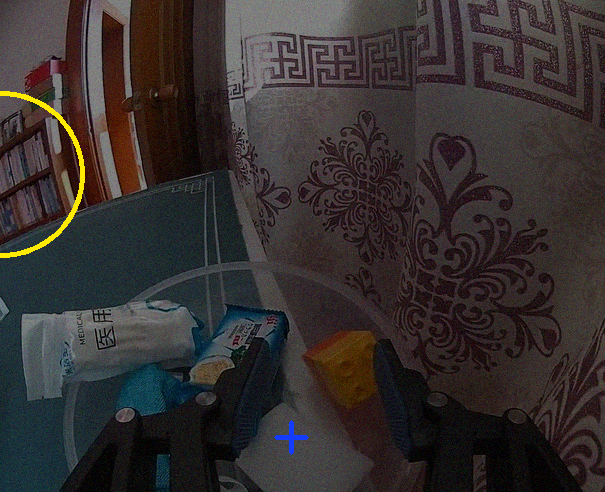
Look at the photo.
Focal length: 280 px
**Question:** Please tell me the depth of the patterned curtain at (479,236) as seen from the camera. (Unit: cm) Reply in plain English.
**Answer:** That's 9.9 cm.

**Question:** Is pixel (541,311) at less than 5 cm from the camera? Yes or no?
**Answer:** no

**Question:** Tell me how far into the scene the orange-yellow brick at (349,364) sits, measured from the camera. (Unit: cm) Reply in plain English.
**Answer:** About 13.9 cm from the camera.

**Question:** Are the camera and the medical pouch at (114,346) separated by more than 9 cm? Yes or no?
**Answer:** yes

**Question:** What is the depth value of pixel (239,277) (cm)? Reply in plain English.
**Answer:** Depth: 22.7 cm.

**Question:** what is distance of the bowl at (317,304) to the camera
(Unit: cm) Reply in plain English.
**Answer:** Looks like 20.5 cm.

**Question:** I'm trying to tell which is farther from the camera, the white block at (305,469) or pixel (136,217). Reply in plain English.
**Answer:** Pixel (136,217) is the farther one.

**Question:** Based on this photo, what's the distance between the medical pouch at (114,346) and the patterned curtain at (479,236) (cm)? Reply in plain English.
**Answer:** Close to 19.2 cm.

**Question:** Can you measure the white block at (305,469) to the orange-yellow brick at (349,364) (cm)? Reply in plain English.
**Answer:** Approximately 6.1 cm.

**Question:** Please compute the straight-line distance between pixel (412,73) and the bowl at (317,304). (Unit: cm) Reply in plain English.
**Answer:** It's about 17.7 cm.

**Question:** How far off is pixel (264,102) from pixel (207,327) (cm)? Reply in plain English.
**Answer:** 18.5 cm

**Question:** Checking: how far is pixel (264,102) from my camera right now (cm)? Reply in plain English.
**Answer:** Looks like 20.2 cm.

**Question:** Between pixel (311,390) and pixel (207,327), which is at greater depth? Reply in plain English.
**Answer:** It's pixel (207,327).

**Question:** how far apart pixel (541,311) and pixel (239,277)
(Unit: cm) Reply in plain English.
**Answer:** Around 20.9 cm, point to point.

